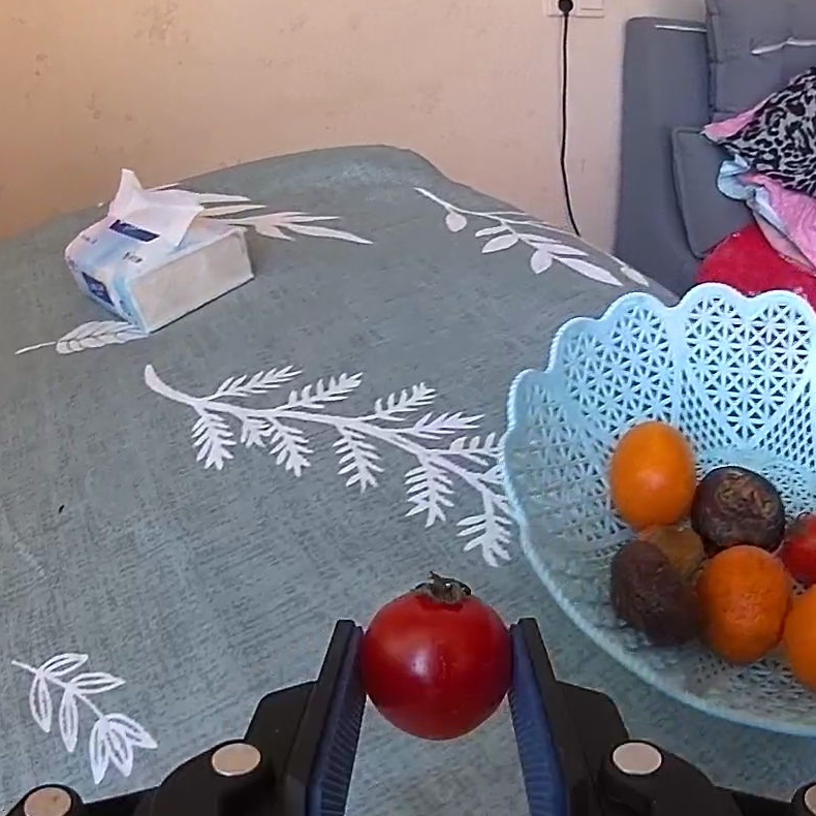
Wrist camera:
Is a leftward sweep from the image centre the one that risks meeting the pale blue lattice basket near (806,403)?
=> no
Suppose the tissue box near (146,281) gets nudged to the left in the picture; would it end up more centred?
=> no
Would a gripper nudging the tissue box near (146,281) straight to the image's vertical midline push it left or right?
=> right
